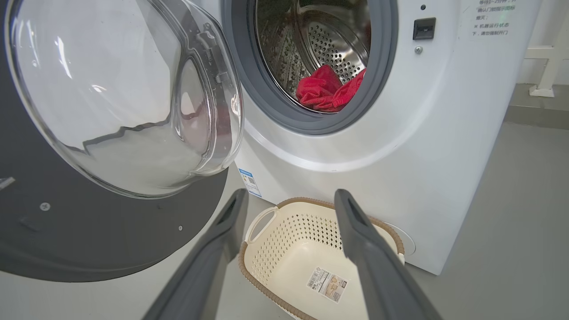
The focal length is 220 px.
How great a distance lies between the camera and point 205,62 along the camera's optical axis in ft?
0.987

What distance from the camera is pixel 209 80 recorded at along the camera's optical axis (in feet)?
1.018

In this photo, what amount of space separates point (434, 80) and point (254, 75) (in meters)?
0.370

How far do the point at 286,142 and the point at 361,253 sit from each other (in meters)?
0.460

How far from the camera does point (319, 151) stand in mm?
469

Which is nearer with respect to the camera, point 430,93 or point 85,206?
point 85,206

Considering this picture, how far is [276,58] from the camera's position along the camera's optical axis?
689 mm

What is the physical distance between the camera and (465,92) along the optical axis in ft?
0.787

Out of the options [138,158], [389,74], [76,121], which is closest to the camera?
[76,121]

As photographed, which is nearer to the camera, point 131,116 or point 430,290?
point 131,116

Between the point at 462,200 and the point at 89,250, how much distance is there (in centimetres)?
47.2

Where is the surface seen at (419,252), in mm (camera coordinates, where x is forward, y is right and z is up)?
(438, 276, -150)

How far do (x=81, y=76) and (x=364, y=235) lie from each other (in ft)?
0.839

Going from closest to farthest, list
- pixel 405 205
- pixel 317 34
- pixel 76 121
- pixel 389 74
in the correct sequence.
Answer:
pixel 76 121, pixel 389 74, pixel 405 205, pixel 317 34

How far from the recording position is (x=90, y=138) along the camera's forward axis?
0.631ft

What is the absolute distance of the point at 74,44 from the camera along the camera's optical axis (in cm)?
17.5

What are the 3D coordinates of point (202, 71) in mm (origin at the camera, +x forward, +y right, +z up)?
(298, -113, 149)

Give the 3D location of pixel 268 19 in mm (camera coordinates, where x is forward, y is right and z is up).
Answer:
(626, -45, 468)

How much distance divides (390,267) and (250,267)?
461mm

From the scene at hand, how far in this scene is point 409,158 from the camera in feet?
1.085

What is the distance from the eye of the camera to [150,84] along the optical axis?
0.737 feet

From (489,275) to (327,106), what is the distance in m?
0.502
